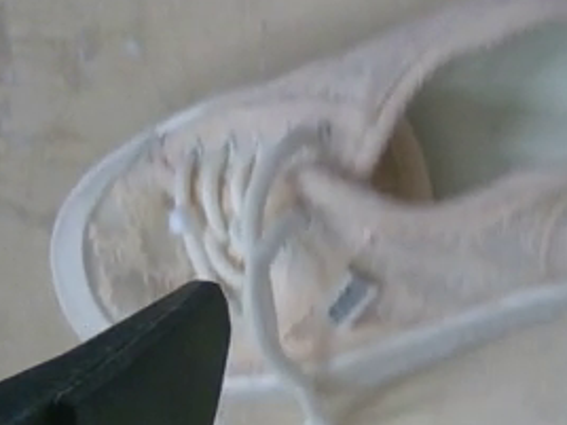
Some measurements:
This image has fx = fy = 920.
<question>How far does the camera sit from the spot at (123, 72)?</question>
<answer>0.372 m</answer>
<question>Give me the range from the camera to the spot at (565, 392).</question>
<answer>0.260 m</answer>
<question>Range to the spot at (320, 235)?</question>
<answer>0.225 m</answer>
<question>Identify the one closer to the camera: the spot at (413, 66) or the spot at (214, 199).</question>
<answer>the spot at (413, 66)</answer>
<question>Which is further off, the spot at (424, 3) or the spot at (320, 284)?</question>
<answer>the spot at (424, 3)</answer>
